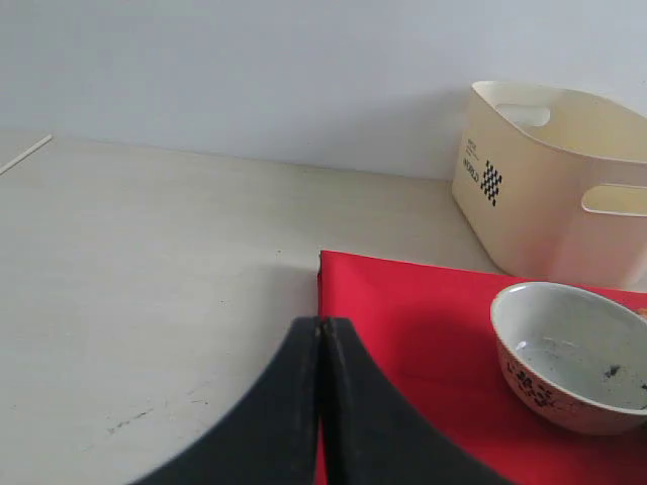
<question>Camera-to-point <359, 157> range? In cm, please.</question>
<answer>62.8 centimeters</answer>
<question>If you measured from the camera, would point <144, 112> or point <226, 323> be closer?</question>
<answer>point <226, 323></answer>
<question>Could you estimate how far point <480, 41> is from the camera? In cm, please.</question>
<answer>54.3 centimeters</answer>
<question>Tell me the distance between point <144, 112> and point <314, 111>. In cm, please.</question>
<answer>21.3 centimeters</answer>
